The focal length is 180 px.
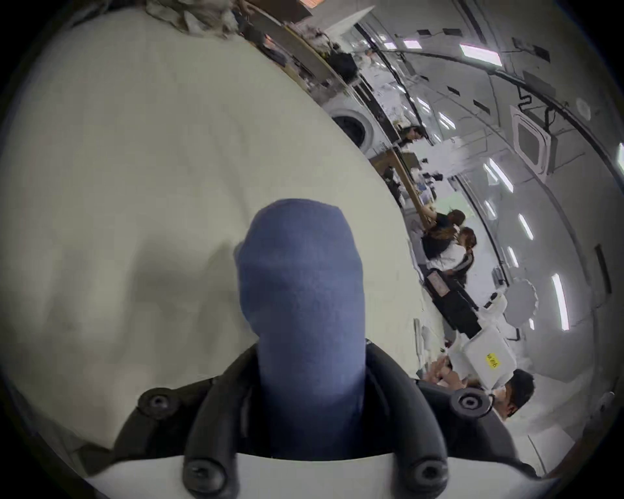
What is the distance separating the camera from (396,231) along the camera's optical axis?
34.47 inches

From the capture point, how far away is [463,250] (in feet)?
5.591

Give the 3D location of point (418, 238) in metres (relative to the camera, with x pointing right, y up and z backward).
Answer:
(1.091, 0.119, -1.697)

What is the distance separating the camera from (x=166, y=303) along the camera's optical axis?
0.117 metres

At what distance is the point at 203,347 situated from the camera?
12.8cm

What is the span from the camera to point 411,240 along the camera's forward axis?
5.714 feet

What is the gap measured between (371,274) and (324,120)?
0.651 metres

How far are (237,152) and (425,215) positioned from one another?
6.391 feet

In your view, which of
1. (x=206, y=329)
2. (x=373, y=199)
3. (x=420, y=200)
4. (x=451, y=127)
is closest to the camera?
(x=206, y=329)

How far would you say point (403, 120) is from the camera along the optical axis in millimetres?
1141

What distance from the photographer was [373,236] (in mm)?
551

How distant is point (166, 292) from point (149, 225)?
61mm

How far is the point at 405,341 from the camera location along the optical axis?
524 millimetres

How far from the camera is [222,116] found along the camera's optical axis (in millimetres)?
214

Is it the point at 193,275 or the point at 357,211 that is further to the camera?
the point at 357,211

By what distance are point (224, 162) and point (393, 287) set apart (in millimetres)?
564

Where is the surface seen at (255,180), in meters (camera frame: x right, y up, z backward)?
(-0.078, 0.096, -0.237)

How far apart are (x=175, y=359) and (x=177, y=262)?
83 mm

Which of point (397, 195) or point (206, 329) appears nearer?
point (206, 329)

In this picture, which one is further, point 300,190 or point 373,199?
point 373,199

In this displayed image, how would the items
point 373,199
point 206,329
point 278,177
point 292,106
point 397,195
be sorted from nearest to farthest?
1. point 206,329
2. point 278,177
3. point 292,106
4. point 373,199
5. point 397,195

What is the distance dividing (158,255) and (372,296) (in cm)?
41.3

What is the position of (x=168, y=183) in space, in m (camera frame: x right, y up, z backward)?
(-0.142, 0.066, -0.139)
